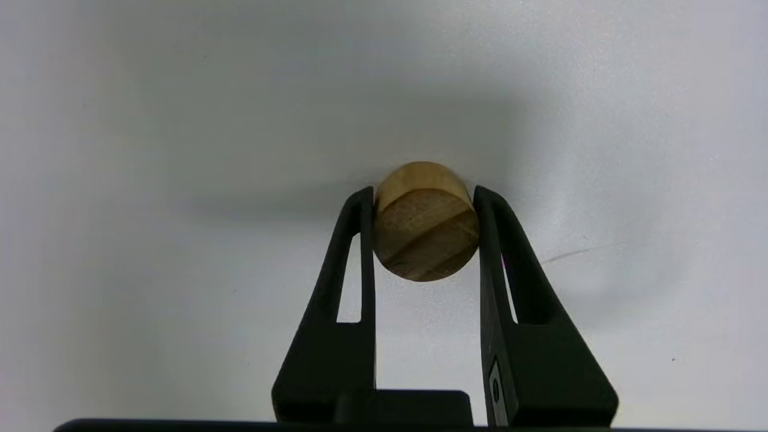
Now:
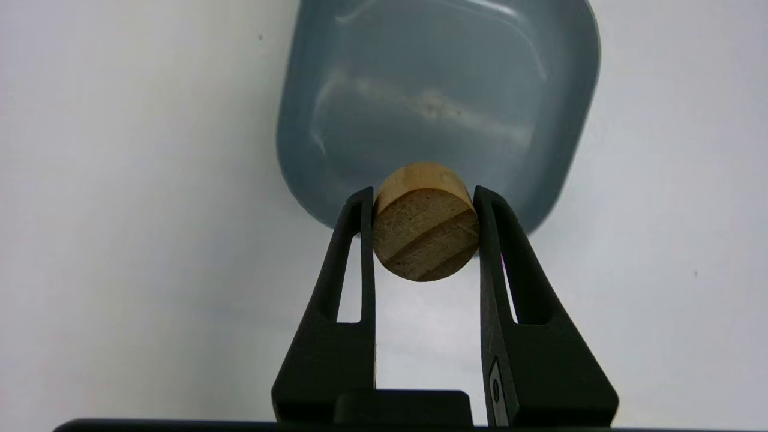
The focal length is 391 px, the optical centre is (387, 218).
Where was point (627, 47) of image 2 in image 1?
out of view
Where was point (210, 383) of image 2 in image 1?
[19, 253]
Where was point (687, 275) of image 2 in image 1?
out of view
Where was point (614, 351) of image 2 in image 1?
[707, 71]
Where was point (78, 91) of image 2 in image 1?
out of view
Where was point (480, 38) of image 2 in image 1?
out of view
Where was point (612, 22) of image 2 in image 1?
out of view
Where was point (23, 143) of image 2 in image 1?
out of view
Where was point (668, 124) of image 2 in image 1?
out of view
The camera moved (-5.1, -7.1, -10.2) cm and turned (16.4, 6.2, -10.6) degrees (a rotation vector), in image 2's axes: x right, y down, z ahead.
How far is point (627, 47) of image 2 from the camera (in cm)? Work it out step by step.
Match in image 1: out of view, so can't triangulate
Estimated depth ≈ 19.5 cm
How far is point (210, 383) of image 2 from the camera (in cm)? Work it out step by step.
Match in image 1: (19, 253)
Lens distortion: small
With the camera's turn undone = (19, 253) rotated by (-16.4, -6.2, 10.6) degrees = (-102, 296)
Disparity in x = -102 − 210 = -312 px
Pixels from centre = -102 − 387 = -489 px
Depth = (focal length × move right − pixels from centre × move ahead) ÷ disparity = (391 × (-5.1) − (-489) × (-10.2)) ÷ (-312) = (-1994.1 − 4987.8) ÷ (-312) = -6981.9 ÷ (-312) = 22.4 cm
